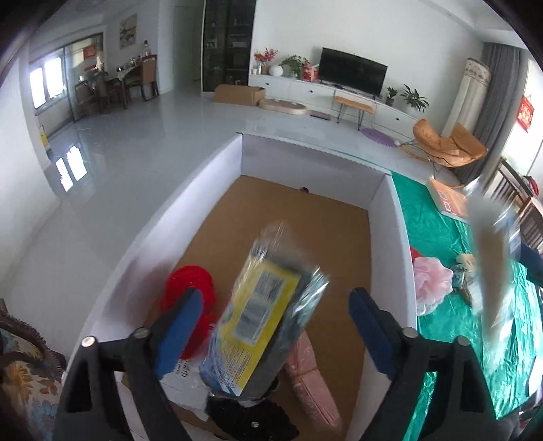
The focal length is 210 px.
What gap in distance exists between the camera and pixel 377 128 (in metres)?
2.299

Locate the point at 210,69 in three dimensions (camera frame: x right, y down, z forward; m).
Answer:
(-0.966, -2.456, 2.327)

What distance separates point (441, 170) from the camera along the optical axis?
1936 millimetres

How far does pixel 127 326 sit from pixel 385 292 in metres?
0.327

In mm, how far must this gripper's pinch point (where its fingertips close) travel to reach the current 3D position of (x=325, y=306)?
167

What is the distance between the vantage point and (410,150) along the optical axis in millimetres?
1931

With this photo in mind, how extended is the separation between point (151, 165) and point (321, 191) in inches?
61.71

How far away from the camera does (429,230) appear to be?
409 millimetres

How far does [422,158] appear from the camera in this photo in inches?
75.80

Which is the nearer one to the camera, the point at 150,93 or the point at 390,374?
the point at 390,374

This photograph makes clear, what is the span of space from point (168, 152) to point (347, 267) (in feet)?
5.852

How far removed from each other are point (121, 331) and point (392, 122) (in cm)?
306.0

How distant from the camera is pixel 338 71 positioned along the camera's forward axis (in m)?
2.027

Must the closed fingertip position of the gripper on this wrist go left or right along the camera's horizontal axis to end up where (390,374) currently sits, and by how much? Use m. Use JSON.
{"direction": "right", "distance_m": 0.042}

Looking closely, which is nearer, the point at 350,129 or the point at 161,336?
the point at 161,336

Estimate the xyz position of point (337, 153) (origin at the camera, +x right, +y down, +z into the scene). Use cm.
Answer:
(11.5, -14.5, 35.3)

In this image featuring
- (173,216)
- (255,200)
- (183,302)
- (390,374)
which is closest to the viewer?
(390,374)

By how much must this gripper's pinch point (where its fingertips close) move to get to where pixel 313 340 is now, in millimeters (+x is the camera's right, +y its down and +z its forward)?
(48, 100, 105)

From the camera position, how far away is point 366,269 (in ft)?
1.025

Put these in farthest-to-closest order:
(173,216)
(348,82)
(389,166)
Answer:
(348,82) > (389,166) > (173,216)

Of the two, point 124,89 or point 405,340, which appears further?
point 124,89

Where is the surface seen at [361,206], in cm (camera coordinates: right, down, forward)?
(18.0, -5.4, 40.6)

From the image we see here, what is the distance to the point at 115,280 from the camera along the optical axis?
16.4 cm

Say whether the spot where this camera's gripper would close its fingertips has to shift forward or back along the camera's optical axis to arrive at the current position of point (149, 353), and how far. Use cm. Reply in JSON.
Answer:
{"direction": "back", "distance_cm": 7.4}

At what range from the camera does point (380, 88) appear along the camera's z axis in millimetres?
2002

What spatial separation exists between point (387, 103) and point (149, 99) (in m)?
3.812

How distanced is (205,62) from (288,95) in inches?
56.50
